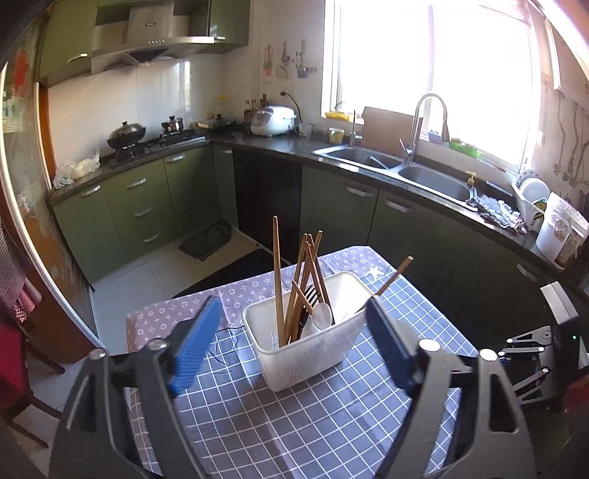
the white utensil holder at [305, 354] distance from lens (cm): 23
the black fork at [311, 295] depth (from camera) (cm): 25
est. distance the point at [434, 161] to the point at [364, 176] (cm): 59
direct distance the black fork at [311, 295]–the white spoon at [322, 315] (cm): 3
